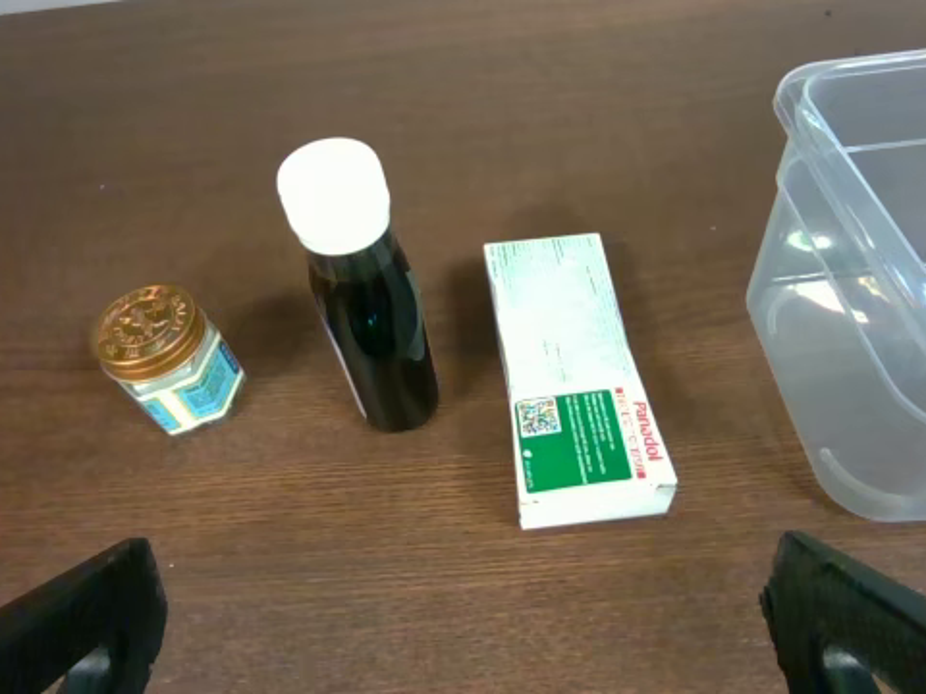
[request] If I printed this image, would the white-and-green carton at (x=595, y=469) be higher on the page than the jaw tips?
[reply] Yes
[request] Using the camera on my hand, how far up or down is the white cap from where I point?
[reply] 0.038 m up
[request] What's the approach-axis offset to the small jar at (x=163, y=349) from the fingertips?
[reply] 0.130 m
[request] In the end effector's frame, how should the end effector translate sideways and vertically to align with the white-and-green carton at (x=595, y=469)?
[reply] 0.040 m to the right, 0.052 m down
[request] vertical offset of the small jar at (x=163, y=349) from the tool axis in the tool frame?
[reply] 0.027 m down
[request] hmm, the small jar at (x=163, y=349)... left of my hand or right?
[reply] Left
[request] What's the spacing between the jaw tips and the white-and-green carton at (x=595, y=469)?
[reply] 0.114 m
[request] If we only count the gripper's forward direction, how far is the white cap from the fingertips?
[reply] 0.107 m
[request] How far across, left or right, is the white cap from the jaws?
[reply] 0.039 m to the left
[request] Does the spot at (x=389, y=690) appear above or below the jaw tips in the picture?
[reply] Below
